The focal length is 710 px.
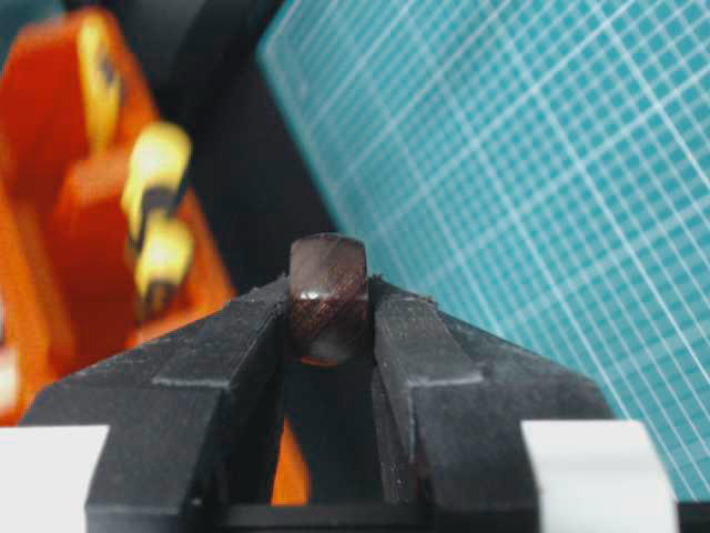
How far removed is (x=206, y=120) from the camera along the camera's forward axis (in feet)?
2.182

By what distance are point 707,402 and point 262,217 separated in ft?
1.260

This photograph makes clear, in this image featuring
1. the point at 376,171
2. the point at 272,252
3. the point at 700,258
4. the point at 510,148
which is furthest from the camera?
the point at 272,252

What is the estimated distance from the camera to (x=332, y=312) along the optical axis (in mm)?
129

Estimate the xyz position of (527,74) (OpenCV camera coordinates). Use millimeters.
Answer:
(105, -106, 400)

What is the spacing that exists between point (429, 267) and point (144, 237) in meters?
0.195

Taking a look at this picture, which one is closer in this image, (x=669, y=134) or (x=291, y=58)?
(x=669, y=134)

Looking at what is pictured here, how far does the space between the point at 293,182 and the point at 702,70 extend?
32.5cm

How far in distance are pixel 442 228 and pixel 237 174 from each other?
0.244 metres

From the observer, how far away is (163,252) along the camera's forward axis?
0.357 m

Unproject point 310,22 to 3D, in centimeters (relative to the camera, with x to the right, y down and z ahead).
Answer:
(-2.4, -18.2, 53.7)

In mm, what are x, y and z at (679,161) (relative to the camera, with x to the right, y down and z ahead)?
(163, -49, 340)

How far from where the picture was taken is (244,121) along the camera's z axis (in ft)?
2.026

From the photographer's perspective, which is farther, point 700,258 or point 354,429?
point 354,429

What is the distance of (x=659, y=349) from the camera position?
1.179 ft

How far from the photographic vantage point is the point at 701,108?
1.080 ft

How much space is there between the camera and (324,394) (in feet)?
1.891

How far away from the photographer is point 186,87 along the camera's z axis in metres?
0.684

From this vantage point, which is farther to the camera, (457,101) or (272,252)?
(272,252)

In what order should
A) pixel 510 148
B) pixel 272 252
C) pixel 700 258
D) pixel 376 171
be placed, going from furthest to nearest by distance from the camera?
pixel 272 252 > pixel 376 171 > pixel 510 148 > pixel 700 258

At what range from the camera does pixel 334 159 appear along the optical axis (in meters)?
0.534

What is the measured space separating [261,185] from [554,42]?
0.298 m

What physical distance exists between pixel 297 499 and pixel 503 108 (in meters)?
0.247
